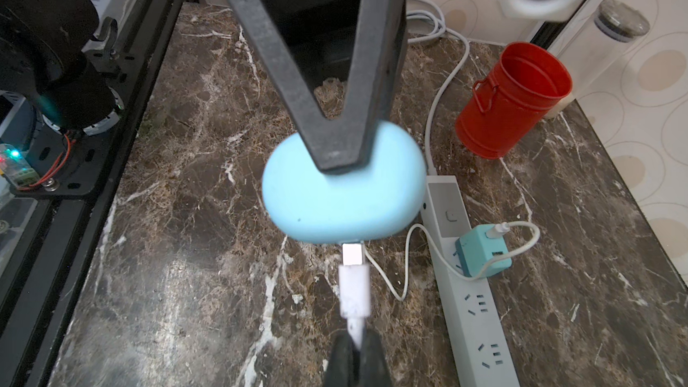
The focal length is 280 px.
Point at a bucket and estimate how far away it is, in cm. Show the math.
Position in the image: (524, 93)
Edge pixels: (486, 76), (533, 125)
Size in the image = sqrt((533 - 486)^2 + (125 - 76)^2) = 68 px
True size ≈ 8.5 cm
Distance from the camera = focal length * true size / size in the image = 280 * 8.5 / 68 = 35.0 cm
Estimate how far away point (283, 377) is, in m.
0.244
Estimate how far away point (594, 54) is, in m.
0.395
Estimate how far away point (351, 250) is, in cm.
9.9
